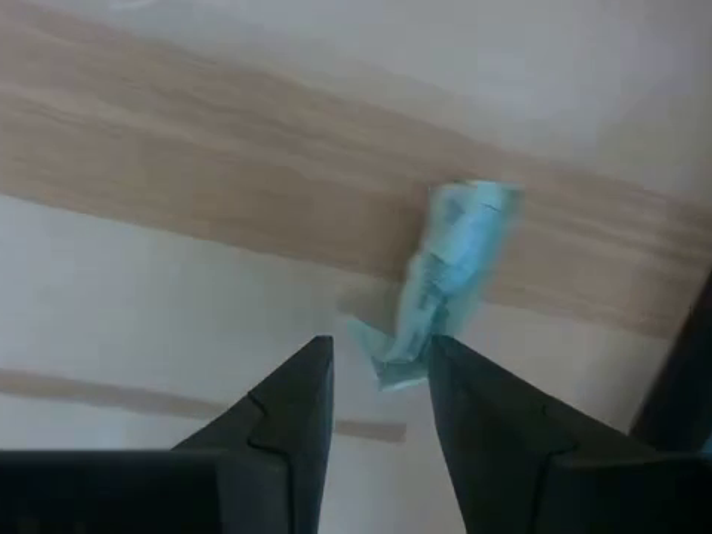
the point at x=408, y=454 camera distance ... 13.4 centimetres
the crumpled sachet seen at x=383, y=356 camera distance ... 11.8 centimetres
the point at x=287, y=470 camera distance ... 5.5 centimetres
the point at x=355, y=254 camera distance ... 11.1 centimetres
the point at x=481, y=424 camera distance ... 7.8 centimetres
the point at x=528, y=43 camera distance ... 10.5 centimetres
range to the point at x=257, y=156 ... 9.9 centimetres
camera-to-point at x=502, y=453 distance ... 7.1 centimetres
